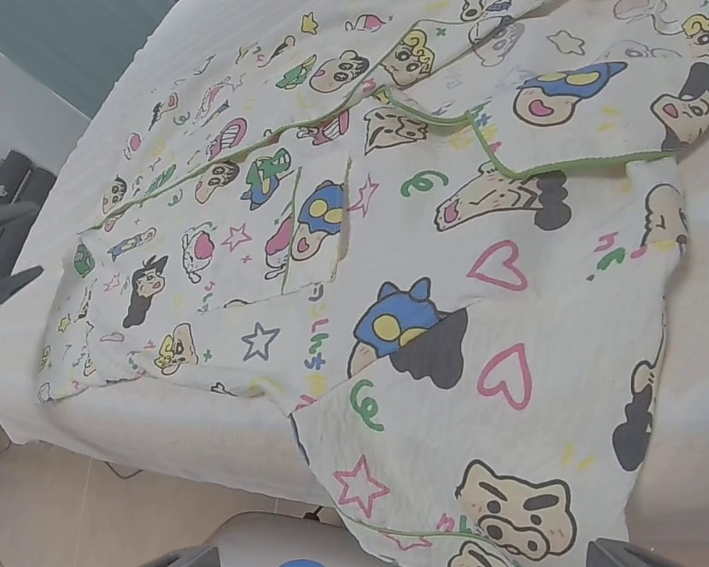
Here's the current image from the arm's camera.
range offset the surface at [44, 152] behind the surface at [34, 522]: 0.91 m
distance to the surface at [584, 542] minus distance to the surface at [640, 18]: -0.08 m
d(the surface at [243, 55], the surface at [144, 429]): 0.41 m
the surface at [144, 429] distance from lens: 0.27 m
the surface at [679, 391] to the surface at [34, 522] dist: 1.79 m
